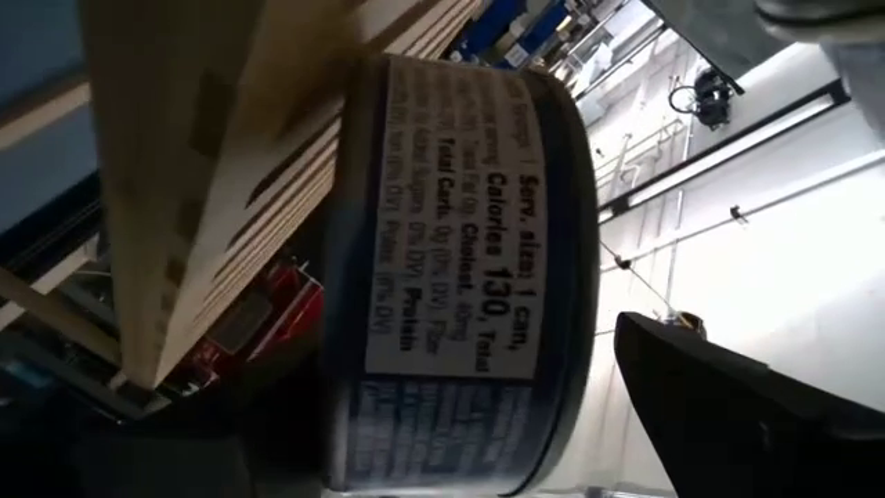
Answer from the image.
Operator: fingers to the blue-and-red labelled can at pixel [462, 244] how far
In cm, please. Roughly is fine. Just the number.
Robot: 4
